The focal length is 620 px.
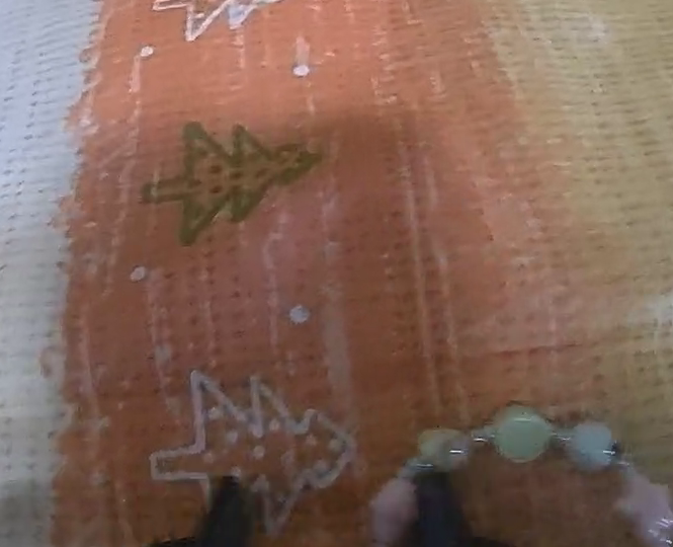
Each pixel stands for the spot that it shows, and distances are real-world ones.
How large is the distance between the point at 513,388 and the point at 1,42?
182 millimetres

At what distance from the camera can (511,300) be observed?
0.413 feet

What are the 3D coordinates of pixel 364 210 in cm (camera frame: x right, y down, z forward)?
(0.6, -1.4, 13.7)

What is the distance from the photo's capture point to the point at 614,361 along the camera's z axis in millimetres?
119

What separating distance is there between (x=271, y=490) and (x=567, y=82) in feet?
0.41

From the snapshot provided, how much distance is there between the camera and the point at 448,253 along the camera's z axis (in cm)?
13.1

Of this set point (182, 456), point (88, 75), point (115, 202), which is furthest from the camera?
point (88, 75)

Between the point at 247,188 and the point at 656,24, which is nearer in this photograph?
the point at 247,188

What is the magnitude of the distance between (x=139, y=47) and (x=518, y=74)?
0.345 feet

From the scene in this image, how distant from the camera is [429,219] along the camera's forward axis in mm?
135

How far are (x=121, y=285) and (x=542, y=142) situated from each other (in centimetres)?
10.4

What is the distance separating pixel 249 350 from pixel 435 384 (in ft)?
0.12

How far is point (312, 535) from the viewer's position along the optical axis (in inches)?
4.25

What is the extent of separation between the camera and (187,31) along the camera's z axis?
0.17 meters

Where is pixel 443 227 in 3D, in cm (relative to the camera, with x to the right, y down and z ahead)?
(2.3, -1.0, 13.4)

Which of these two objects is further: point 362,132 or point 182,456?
point 362,132

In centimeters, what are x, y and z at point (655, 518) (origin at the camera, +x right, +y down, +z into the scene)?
(6.4, 4.7, 10.5)

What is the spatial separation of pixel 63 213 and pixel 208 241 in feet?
0.13

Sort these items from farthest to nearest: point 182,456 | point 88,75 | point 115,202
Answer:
1. point 88,75
2. point 115,202
3. point 182,456

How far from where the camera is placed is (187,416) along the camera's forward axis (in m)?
0.12

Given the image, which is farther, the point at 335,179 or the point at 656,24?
the point at 656,24

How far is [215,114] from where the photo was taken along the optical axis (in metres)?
0.15

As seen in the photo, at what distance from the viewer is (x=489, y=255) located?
0.429 feet
